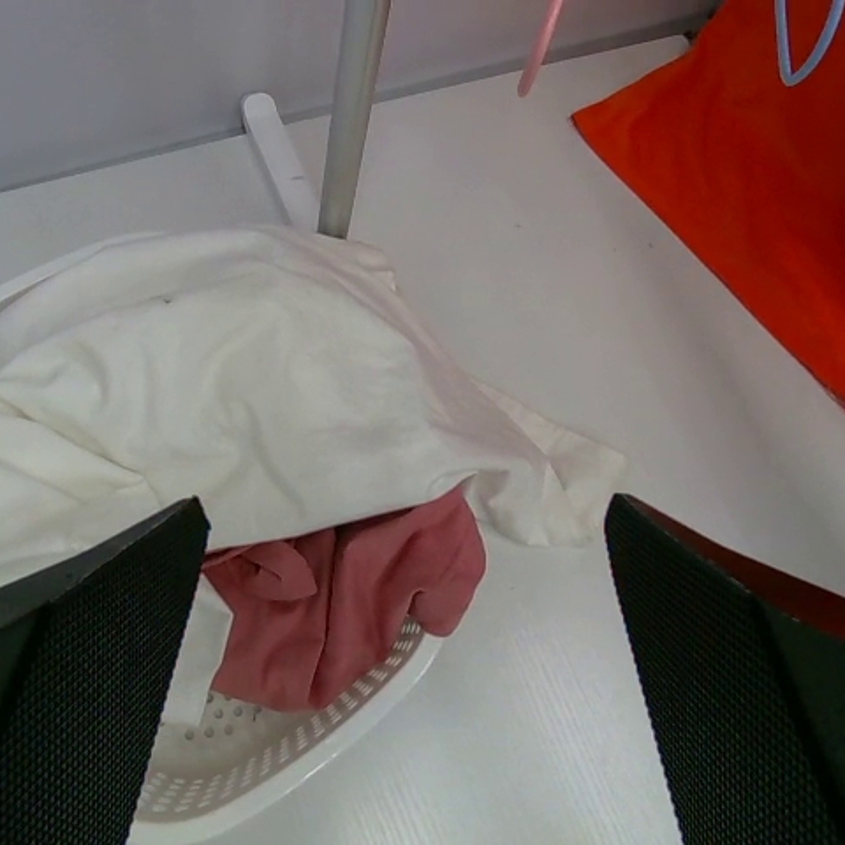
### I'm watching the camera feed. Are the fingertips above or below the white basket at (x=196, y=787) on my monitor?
above

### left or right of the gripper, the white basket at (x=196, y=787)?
left

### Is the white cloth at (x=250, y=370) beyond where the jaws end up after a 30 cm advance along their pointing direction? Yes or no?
no

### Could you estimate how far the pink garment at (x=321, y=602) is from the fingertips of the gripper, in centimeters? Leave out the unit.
27.9

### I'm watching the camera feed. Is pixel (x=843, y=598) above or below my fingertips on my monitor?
below

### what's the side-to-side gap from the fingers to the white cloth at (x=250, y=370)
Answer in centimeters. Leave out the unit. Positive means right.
-8.7

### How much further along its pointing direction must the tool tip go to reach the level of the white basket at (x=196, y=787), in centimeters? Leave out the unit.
1.0

